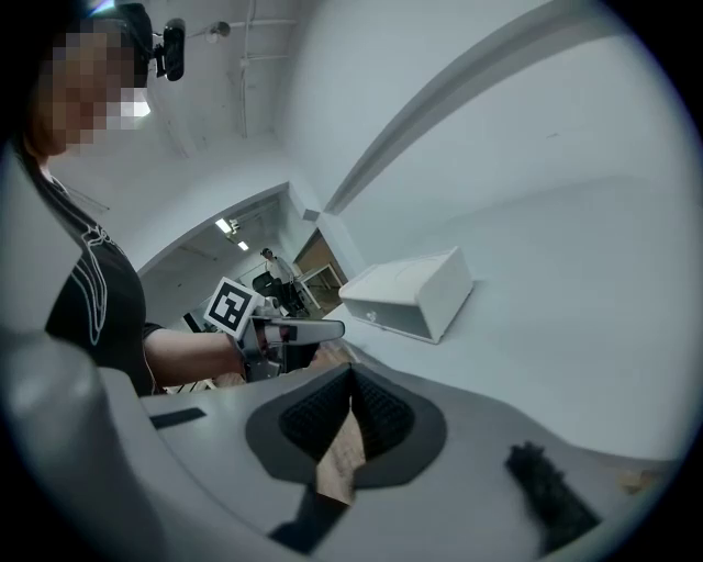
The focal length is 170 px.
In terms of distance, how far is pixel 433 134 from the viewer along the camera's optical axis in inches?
27.87

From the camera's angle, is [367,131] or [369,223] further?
[369,223]

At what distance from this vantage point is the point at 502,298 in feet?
0.649

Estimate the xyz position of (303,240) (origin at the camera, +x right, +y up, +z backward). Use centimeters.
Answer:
(-108.6, 87.5, -356.0)

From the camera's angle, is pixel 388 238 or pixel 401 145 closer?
pixel 401 145

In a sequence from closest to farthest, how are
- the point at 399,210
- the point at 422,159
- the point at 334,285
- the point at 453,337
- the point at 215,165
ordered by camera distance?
the point at 453,337
the point at 422,159
the point at 399,210
the point at 215,165
the point at 334,285

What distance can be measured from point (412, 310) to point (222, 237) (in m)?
5.268

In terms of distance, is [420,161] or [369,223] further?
[369,223]

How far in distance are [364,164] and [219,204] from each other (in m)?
1.759

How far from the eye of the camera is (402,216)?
1277 millimetres

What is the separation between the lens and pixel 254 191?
5.771 ft

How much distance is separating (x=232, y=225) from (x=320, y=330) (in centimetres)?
412.3

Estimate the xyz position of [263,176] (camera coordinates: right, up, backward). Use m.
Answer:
(-1.153, 1.344, -1.784)

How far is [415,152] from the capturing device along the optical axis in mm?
860

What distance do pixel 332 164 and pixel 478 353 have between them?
1731mm

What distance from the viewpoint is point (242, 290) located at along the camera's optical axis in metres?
0.190

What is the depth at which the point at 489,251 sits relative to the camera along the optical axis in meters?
0.330

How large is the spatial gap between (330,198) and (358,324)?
1746 mm

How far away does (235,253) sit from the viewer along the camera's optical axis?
14.767 feet

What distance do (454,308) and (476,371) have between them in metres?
0.106

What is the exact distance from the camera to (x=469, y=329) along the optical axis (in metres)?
0.191

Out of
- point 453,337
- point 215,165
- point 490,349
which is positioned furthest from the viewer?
point 215,165

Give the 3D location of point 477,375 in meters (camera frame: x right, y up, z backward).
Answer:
(0.128, -0.098, -0.132)
